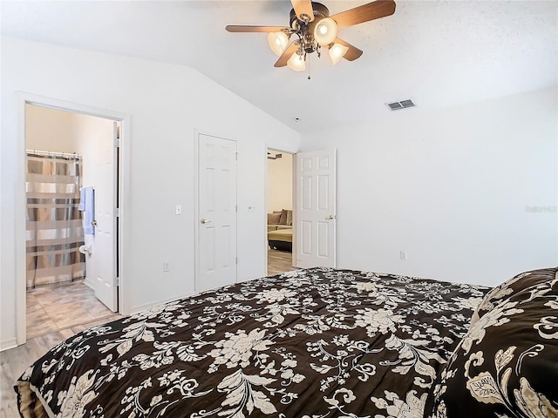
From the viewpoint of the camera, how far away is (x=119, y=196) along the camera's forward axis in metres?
3.11

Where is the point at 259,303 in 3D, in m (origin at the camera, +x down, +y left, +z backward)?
(0.48, 0.10, -1.49)

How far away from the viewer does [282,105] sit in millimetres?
4246

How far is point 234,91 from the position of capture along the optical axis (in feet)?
13.1

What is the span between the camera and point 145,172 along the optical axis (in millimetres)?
3201

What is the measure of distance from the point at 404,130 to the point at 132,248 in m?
3.75

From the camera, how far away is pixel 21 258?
8.04 feet

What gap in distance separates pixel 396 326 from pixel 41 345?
2824 mm

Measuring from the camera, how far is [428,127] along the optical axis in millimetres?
3916

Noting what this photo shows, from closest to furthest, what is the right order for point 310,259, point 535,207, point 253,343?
point 253,343 → point 535,207 → point 310,259

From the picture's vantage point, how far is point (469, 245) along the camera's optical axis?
11.9 feet

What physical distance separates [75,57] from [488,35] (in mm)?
3647

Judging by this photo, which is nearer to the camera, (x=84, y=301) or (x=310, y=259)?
(x=84, y=301)

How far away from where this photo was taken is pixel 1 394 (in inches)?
70.6

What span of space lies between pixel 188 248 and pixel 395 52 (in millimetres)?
3069

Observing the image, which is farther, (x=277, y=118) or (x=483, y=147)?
(x=277, y=118)

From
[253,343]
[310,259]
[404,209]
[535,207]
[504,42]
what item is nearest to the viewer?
[253,343]

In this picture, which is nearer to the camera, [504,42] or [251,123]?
[504,42]

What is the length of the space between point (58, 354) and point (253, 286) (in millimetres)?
964

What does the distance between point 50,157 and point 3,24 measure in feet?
7.85

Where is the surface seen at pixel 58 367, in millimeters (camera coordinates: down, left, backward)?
(551, 767, -1029)

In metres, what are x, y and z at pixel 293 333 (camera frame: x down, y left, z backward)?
(0.48, -0.06, -1.14)

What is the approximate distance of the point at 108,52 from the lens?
2.90m
